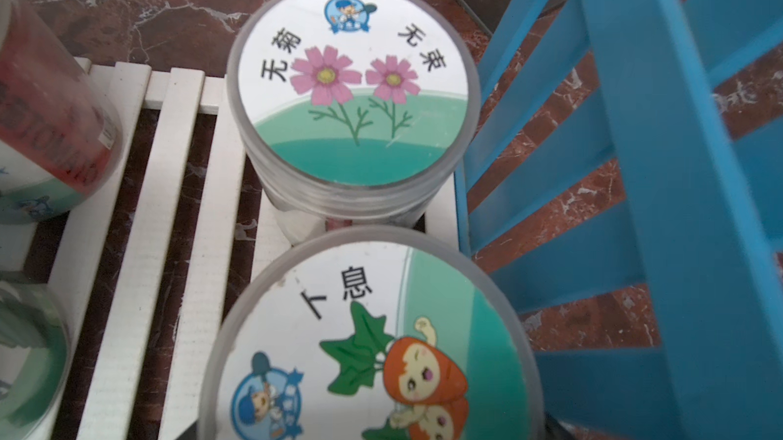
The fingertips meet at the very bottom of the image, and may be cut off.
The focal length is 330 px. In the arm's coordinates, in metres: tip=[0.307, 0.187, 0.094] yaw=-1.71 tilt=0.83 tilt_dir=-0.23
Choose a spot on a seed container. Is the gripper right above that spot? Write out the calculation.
Seed container: at (367, 385)
Spot straight below the gripper: (375, 423)
Error right in the image ≈ -0.004 m
Error up in the image ≈ 0.009 m
Image right, in the arm's axes = (cos(yaw), sin(yaw)) = (cos(-1.71), sin(-1.71)) = (-0.139, -0.990)
Image up, in the arm's axes = (-sin(yaw), cos(yaw)) = (0.990, -0.139)
Move = error right * image right + error up * image up = -0.004 * (-0.139, -0.990) + 0.009 * (0.990, -0.139) = (0.009, 0.003) m
New position = tip + move = (0.307, 0.187) + (0.009, 0.003) = (0.316, 0.190) m
Length of the move = sqrt(0.009^2 + 0.003^2) = 0.009 m
Lined up (within 0.02 m)? 0.009 < 0.02, so yes
